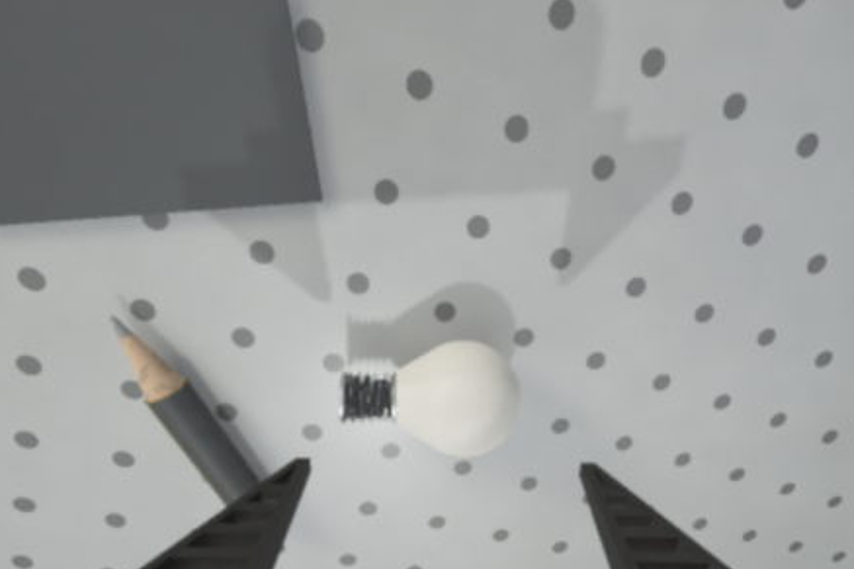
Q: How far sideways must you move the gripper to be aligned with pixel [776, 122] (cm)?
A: The left-right offset of pixel [776, 122] with respect to the end effector is 10.2 cm right.
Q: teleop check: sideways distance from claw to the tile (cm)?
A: In the left-right direction, the tile is displaced from the claw by 8.1 cm left.
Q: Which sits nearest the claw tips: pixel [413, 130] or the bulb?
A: Between pixel [413, 130] and the bulb, the end effector is closest to the bulb.
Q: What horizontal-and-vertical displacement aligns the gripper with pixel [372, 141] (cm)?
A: You point straight at pixel [372, 141] after moving 2.1 cm left and 7.6 cm up.
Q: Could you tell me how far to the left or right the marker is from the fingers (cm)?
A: The left-right offset of the marker with respect to the end effector is 8.3 cm left.
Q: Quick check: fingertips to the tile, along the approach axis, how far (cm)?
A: The remaining forward travel before the fingers are even with the tile is 4.1 cm.
